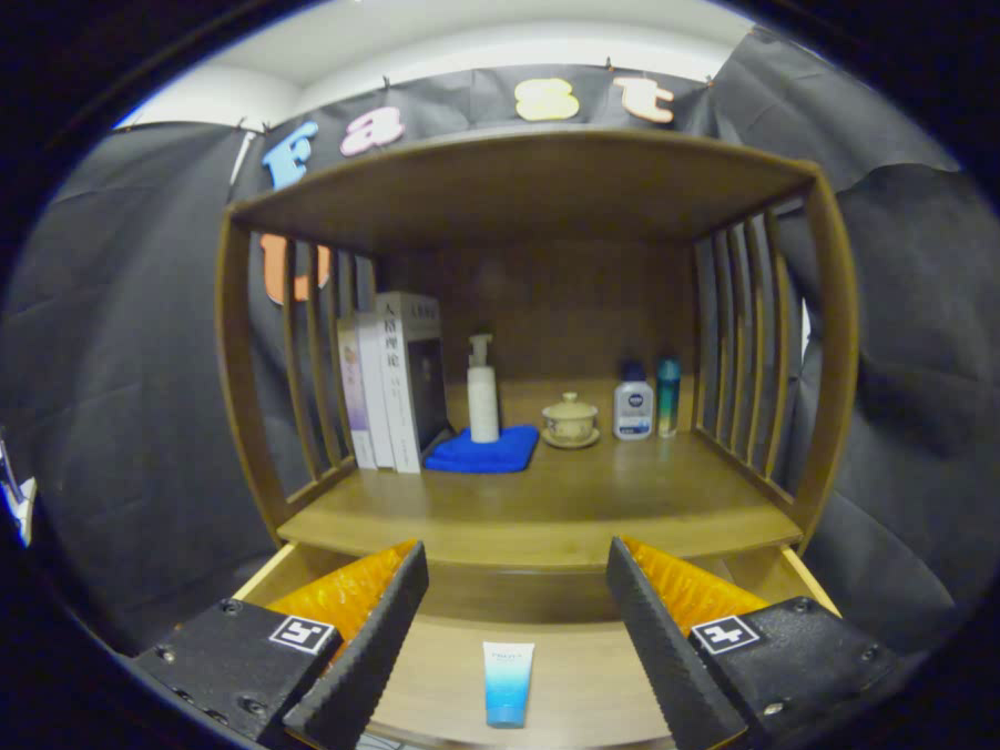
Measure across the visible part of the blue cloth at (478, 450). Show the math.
Physical span ≈ 14.8 cm
Edges: (431, 453), (534, 447)
Span in pixels = √((534 - 431)² + (453 - 447)²) = 103 px
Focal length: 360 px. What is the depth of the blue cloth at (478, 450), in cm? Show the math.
Distance = focal length × physical span / span in pixels = 360 × 14.8 / 103 = 51.7 cm
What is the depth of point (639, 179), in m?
0.27
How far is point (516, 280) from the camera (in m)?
0.55
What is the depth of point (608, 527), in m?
0.32
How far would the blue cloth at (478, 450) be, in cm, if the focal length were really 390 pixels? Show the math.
Distance = focal length × physical span / span in pixels = 390 × 14.8 / 103 = 56.0 cm
